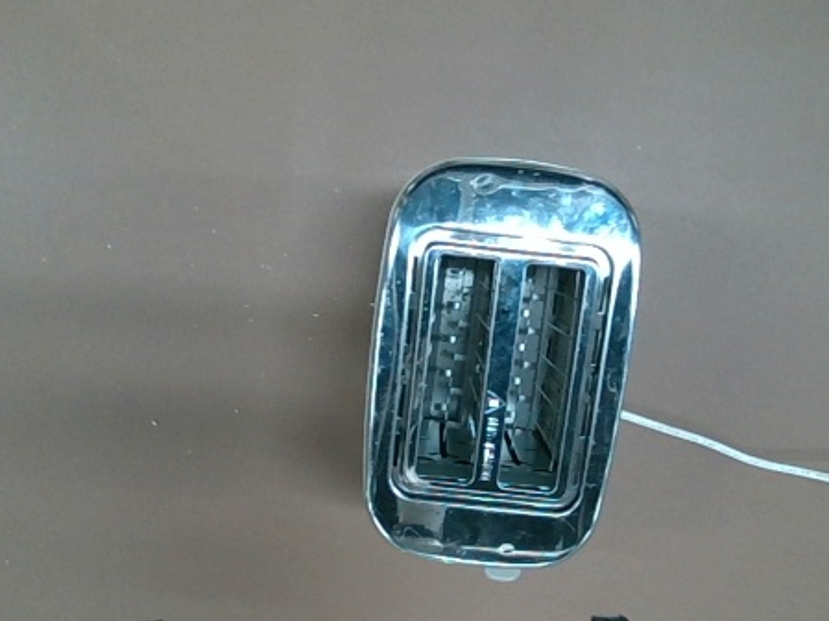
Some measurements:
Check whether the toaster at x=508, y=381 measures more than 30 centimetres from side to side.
nope

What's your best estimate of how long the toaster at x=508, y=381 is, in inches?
9.7 inches

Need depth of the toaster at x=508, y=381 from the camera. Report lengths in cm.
42.9 centimetres

